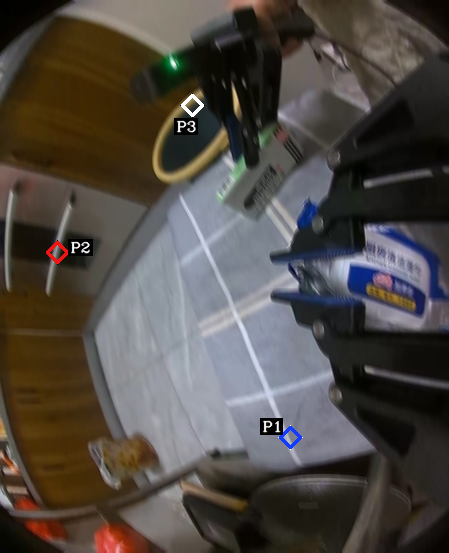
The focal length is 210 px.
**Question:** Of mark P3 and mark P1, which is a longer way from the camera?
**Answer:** mark P3

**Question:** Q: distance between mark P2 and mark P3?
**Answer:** 25.6 inches

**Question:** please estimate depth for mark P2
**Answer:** 22.9 inches

